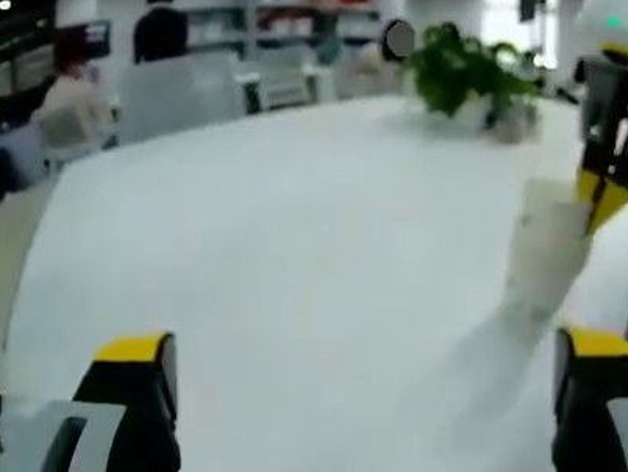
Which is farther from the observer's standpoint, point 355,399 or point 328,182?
point 328,182

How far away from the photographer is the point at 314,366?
263 mm

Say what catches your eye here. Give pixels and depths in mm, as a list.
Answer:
- white table [289, 263]: 390 mm
- paper cup [547, 257]: 207 mm

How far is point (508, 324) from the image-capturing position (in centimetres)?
27.2

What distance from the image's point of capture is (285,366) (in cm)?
26.6

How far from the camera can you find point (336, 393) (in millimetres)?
239

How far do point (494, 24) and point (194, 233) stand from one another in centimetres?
652.0

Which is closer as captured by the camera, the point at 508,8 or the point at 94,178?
the point at 94,178

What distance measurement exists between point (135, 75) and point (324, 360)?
1.108m

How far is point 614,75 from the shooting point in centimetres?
13.8

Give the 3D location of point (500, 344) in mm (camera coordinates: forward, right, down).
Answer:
(254, 162, 103)

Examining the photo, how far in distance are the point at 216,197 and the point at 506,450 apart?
535 mm

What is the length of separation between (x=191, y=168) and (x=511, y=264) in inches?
26.03

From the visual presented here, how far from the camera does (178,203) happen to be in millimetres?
545

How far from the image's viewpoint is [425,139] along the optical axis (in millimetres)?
793

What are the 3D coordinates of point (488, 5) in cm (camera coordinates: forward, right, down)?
(442.6, 314.3, -420.2)

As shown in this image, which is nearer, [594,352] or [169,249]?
[594,352]

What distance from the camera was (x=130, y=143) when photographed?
3.203 feet
